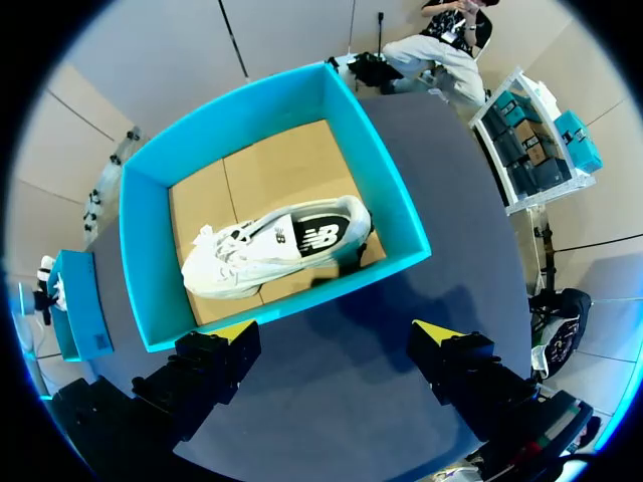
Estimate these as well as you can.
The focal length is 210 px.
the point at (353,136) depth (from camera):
263 millimeters
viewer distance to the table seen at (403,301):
329 millimeters
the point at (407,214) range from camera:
207 millimeters
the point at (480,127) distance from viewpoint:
1145 millimeters
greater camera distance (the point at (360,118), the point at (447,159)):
the point at (447,159)
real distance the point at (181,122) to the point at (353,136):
258 millimeters
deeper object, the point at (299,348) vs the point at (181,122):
the point at (299,348)
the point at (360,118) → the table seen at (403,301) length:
279 millimeters
